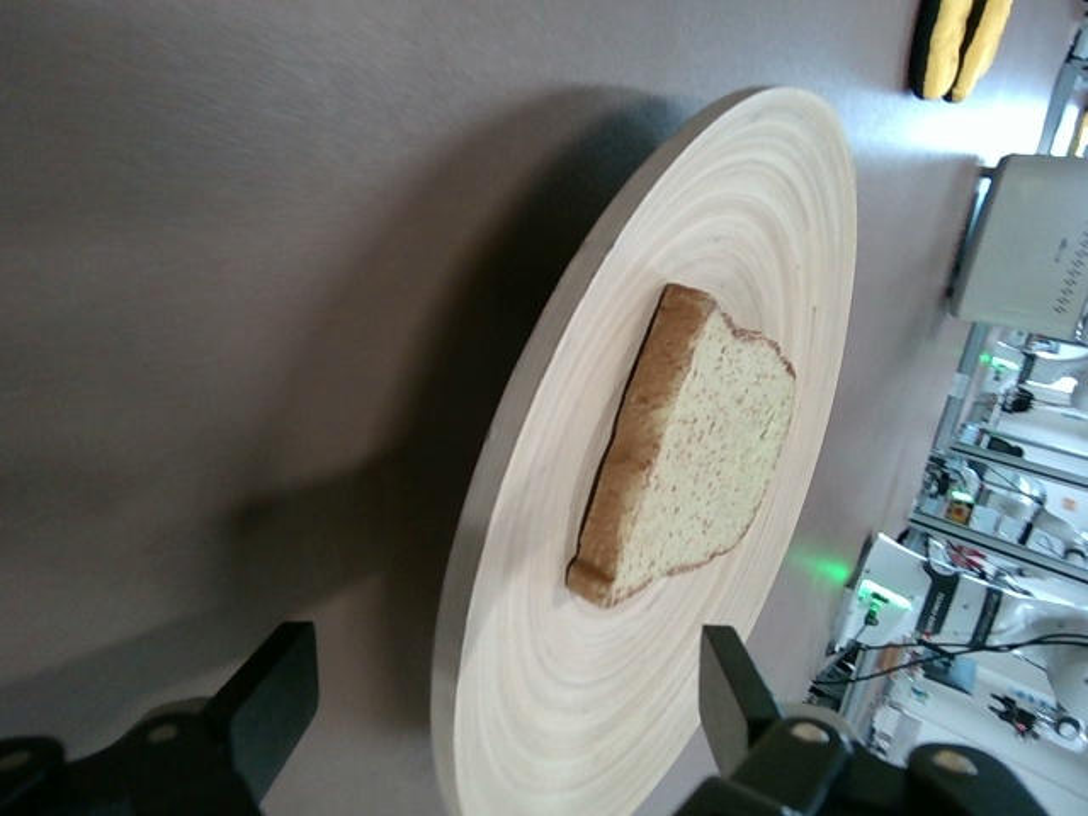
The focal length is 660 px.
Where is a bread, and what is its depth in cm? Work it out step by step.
Pixel: (687, 451)
Endpoints: (645, 587), (735, 325)
Size in pixels = sqrt((735 - 645)^2 + (587 - 325)^2) = 277 px
Actual size ≈ 11.0 cm
Depth = focal length * actual size / size in pixels = 660 * 11.0 / 277 = 26.2 cm
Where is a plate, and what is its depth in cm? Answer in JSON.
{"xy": [714, 272], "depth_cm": 25.9}
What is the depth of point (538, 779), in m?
0.24
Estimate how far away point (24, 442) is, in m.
0.11
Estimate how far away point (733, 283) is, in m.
0.28
